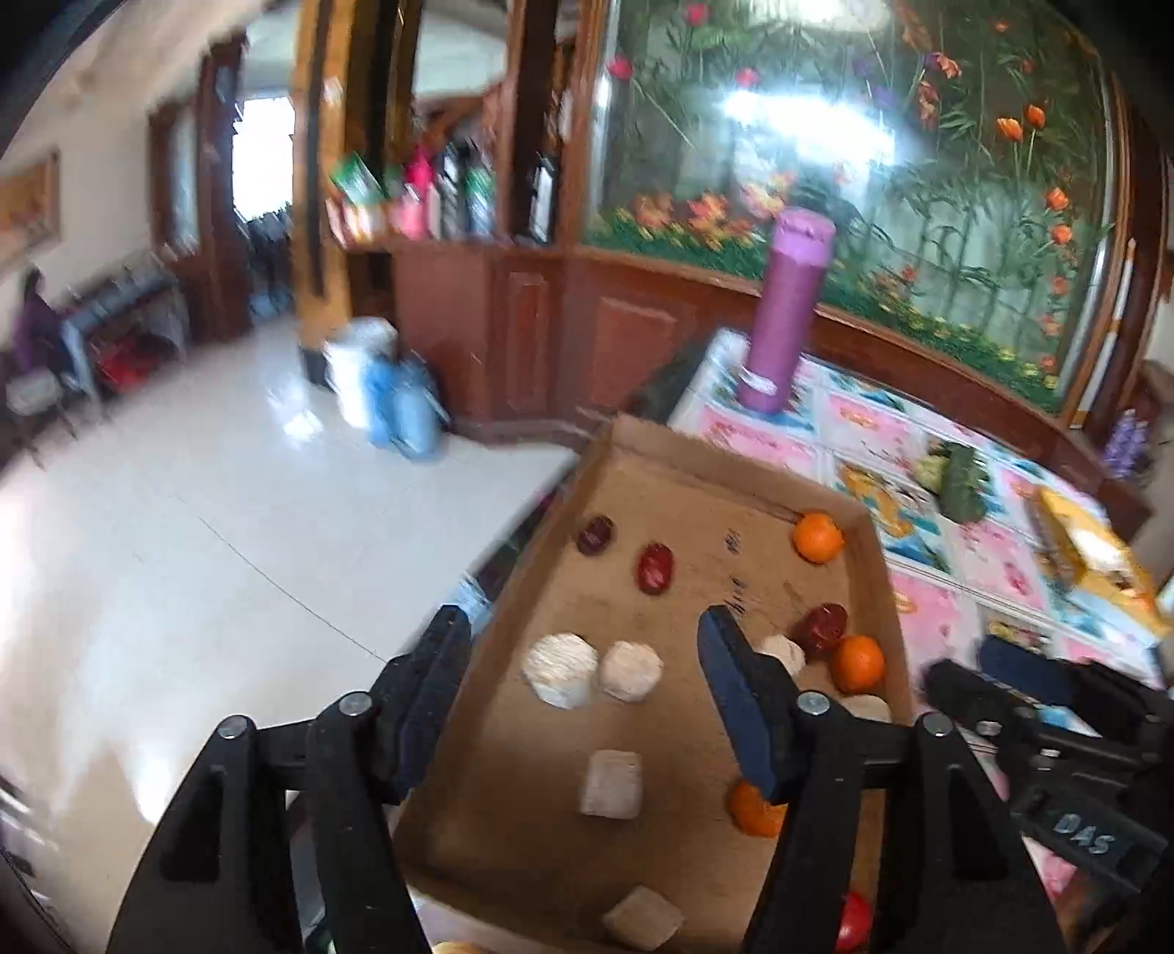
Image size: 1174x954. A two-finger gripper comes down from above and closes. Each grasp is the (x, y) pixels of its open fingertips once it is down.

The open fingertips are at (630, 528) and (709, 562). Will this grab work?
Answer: No

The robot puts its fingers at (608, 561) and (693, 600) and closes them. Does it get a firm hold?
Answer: Yes

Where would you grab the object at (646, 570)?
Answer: [[617, 564], [686, 591]]

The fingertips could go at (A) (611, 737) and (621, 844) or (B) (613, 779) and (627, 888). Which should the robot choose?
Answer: A

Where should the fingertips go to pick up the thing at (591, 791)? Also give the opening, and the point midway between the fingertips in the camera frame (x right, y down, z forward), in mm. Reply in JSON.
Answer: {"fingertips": [[551, 786], [657, 791]], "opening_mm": 44, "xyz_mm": [8, 121, 156]}

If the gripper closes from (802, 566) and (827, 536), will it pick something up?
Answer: Yes

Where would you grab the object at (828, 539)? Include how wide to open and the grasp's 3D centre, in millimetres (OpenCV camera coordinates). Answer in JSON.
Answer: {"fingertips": [[785, 524], [839, 569]], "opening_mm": 52, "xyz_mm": [158, 36, 284]}

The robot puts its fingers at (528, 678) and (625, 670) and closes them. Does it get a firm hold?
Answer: No

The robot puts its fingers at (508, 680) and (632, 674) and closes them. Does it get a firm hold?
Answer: No

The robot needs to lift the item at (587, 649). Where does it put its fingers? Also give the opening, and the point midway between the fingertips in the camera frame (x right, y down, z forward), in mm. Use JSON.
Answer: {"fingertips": [[558, 754], [562, 611]], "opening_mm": 76, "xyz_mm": [-11, 84, 196]}

